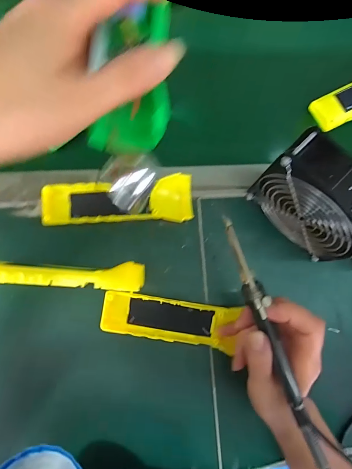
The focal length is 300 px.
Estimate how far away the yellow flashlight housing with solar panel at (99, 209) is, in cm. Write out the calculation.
Endpoints: (40, 204), (192, 196)
Physical span ≈ 17.1 cm
Span in pixels = √((192 − 40)² + (204 − 196)²) = 152 px
Depth = focal length × physical span ÷ span in pixels = 300 × 17.1 ÷ 152 = 33.8 cm
